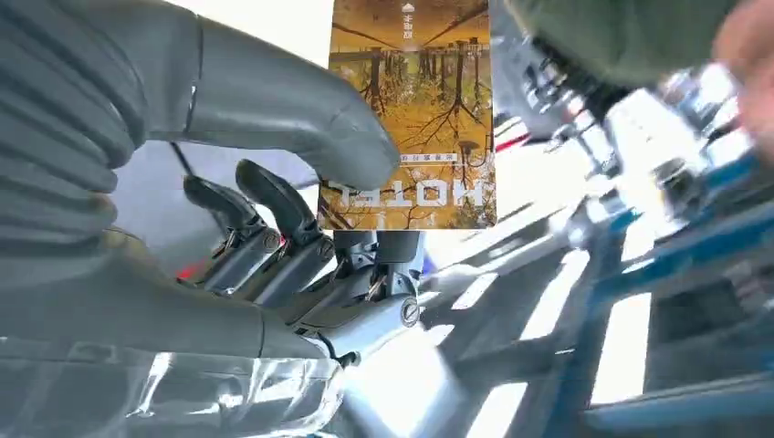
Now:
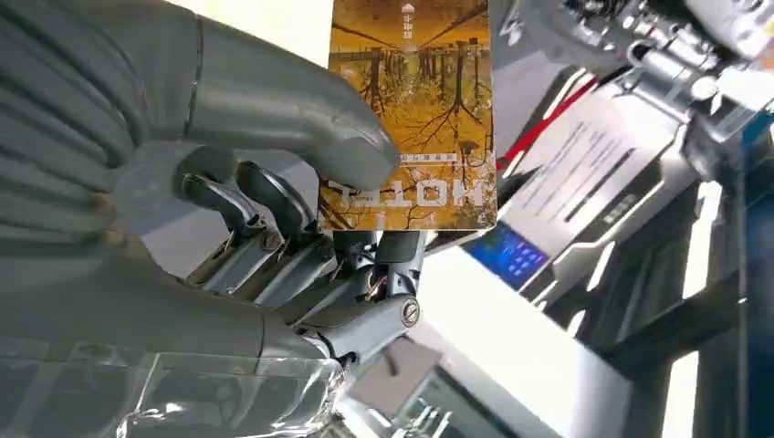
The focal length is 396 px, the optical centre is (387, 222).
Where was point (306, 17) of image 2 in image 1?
[318, 47]
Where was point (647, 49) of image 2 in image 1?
[568, 137]
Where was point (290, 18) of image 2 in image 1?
[306, 45]
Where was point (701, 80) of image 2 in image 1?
[595, 178]
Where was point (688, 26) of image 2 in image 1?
[601, 132]
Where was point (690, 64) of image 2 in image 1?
[592, 162]
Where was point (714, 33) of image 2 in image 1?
[615, 146]
